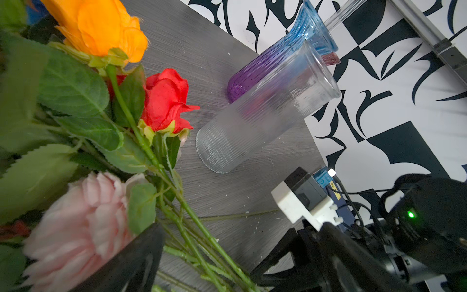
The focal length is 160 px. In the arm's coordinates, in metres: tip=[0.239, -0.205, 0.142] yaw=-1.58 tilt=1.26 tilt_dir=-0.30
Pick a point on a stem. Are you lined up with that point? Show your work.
Stem: pixel (166, 277)
Where the gripper would land if lowered straight down: (154, 256)
Offset right in the image ≈ 0.016 m
Offset up in the image ≈ -0.017 m
Image right, in the arm's axes = (cos(yaw), sin(yaw)) = (cos(-1.58), sin(-1.58)) = (-0.009, -1.000)
Image up, in the arm's axes = (-sin(yaw), cos(yaw)) = (1.000, -0.009)
Move = offset right × image right + offset up × image up = 0.016 × (-0.009, -1.000) + (-0.017) × (1.000, -0.009) = (-0.017, -0.016) m
Target = tip + move = (0.239, -0.205) + (-0.017, -0.016) = (0.222, -0.221) m
Length of the move = √((-0.017)² + (-0.016)²) = 0.023 m
Lined up (within 0.02 m)? 0.023 ≥ 0.02, so no
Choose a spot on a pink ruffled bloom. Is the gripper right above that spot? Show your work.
Pink ruffled bloom: pixel (81, 232)
Where the gripper would land if lowered straight down: (154, 256)
Offset right in the image ≈ -0.068 m
Offset up in the image ≈ 0.000 m
Image right, in the arm's axes = (cos(yaw), sin(yaw)) = (cos(-1.58), sin(-1.58)) = (-0.009, -1.000)
Image up, in the arm's axes = (-sin(yaw), cos(yaw)) = (1.000, -0.009)
Move = offset right × image right + offset up × image up = -0.068 × (-0.009, -1.000) + 0.000 × (1.000, -0.009) = (0.001, 0.068) m
Target = tip + move = (0.239, -0.205) + (0.001, 0.068) = (0.240, -0.137) m
Length of the move = √(0.001² + 0.068²) = 0.068 m
Lined up (within 0.02 m)? 0.068 ≥ 0.02, so no
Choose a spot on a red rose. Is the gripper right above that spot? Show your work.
Red rose: pixel (166, 86)
Where the gripper would land if lowered straight down: (154, 256)
Offset right in the image ≈ -0.061 m, ignoring height (the point only appears right of the landing spot because of the viewpoint)
Offset up in the image ≈ 0.098 m
Image right, in the arm's axes = (cos(yaw), sin(yaw)) = (cos(-1.58), sin(-1.58)) = (-0.009, -1.000)
Image up, in the arm's axes = (-sin(yaw), cos(yaw)) = (1.000, -0.009)
Move = offset right × image right + offset up × image up = -0.061 × (-0.009, -1.000) + 0.098 × (1.000, -0.009) = (0.099, 0.060) m
Target = tip + move = (0.239, -0.205) + (0.099, 0.060) = (0.338, -0.145) m
Length of the move = √(0.099² + 0.060²) = 0.116 m
Lined up (within 0.02 m)? 0.116 ≥ 0.02, so no
